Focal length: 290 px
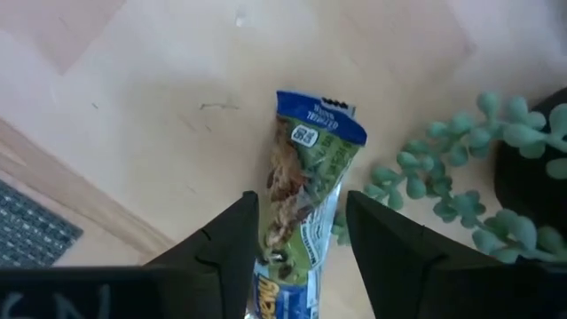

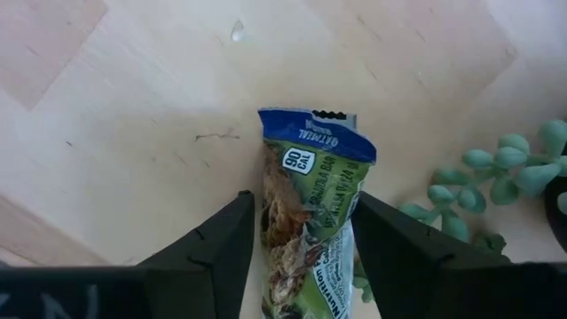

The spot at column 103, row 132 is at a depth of 9.8 cm.
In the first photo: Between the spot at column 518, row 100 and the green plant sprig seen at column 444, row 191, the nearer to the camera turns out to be the spot at column 518, row 100.
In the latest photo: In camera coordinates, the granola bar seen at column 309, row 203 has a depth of 8.9 cm.
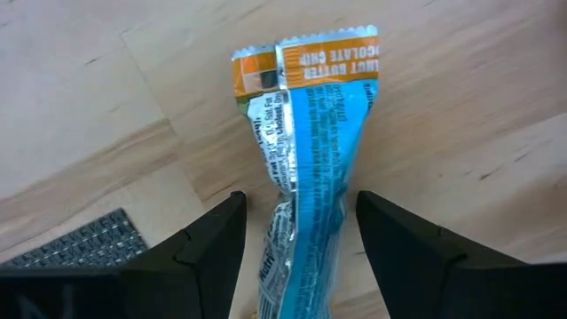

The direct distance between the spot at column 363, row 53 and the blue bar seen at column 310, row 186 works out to 3.8 cm.
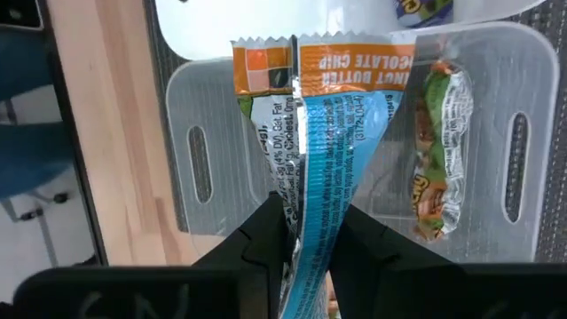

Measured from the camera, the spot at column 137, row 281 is 3.3 cm away.
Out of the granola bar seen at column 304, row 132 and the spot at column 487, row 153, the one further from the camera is the spot at column 487, row 153.
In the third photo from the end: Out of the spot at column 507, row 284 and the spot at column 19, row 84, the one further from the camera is the spot at column 19, row 84.
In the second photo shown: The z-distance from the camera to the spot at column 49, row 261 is 10.9 cm.
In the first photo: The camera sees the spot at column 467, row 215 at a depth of 11.9 cm.
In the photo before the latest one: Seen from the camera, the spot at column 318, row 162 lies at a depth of 7.8 cm.
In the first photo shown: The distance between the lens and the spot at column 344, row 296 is 16.8 cm.
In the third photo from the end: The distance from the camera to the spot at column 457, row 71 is 10.4 cm.
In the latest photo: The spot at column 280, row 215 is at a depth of 8.3 cm.
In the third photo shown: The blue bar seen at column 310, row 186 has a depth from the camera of 7.8 cm.
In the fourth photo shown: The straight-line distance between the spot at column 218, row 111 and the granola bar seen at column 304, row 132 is 20.7 cm.
